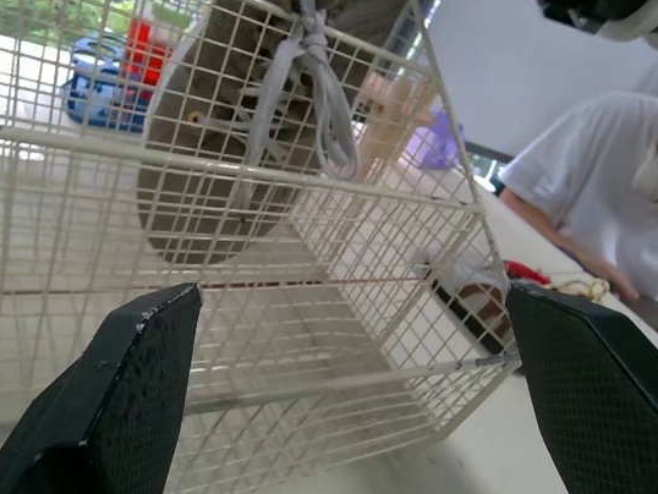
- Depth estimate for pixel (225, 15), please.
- 21.3 centimeters
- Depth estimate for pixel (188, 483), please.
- 19.8 centimeters
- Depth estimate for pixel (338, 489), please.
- 23.2 centimeters
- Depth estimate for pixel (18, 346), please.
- 20.9 centimeters
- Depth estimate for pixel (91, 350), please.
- 6.7 centimeters
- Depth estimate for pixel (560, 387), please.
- 8.0 centimeters
